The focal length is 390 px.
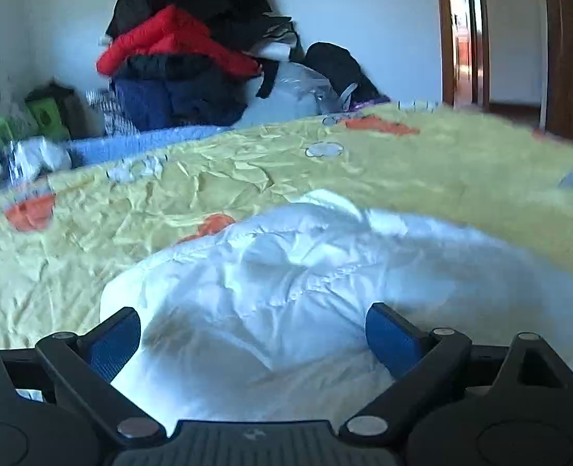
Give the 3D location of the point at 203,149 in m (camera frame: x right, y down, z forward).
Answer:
(-0.132, -0.133, 0.602)

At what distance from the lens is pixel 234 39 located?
146.0 cm

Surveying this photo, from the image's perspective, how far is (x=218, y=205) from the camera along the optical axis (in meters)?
0.43

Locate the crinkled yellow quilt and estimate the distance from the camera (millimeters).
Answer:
[206, 179], 491 millimeters

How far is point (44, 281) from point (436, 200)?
395mm

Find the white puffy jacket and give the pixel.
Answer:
(300, 289)

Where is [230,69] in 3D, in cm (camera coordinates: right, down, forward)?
(-21.6, -65.4, 146.0)

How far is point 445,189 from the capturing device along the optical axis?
0.40m

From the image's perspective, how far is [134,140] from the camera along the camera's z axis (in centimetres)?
71.0

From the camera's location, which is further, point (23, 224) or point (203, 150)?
point (203, 150)

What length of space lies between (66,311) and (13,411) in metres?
0.26

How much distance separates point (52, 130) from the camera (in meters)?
1.86

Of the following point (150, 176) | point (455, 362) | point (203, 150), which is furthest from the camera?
point (203, 150)

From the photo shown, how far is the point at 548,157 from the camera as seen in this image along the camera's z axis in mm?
444

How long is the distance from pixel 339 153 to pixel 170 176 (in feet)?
0.78

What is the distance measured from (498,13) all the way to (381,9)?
1999 mm

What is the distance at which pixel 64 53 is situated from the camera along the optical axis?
2.05 metres

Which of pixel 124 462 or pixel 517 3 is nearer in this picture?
pixel 124 462

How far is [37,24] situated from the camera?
197.0 centimetres
